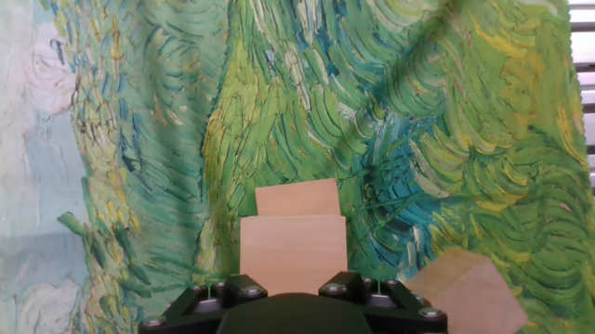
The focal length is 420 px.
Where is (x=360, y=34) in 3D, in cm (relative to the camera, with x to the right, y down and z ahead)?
(5.4, -11.6, 38.1)

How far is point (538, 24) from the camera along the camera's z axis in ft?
1.319

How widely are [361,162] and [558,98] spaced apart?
0.202m

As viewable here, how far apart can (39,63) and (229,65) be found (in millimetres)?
155

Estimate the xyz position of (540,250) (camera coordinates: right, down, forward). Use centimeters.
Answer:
(22.1, 8.1, 38.8)

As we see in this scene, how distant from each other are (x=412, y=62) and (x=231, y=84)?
0.163 m

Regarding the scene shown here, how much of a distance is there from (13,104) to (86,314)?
0.181 meters

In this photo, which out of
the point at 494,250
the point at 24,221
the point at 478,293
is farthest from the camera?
the point at 494,250

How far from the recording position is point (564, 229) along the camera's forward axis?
0.392 m

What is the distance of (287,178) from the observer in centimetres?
36.5

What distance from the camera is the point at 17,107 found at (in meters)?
0.345

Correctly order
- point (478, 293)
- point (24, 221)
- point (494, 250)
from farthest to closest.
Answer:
point (494, 250) > point (24, 221) > point (478, 293)

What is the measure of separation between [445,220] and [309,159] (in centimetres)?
13.4

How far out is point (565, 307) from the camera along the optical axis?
0.386m

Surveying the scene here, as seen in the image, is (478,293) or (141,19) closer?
(478,293)

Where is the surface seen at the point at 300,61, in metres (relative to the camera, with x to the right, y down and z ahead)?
(0.000, -0.090, 0.374)

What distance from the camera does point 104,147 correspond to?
35.0cm

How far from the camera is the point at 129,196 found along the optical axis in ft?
1.142

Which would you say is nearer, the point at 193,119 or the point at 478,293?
the point at 478,293

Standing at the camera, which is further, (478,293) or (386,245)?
(386,245)

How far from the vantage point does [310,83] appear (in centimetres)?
37.4

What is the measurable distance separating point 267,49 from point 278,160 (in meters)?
0.099

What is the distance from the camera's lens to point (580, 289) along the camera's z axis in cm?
38.8
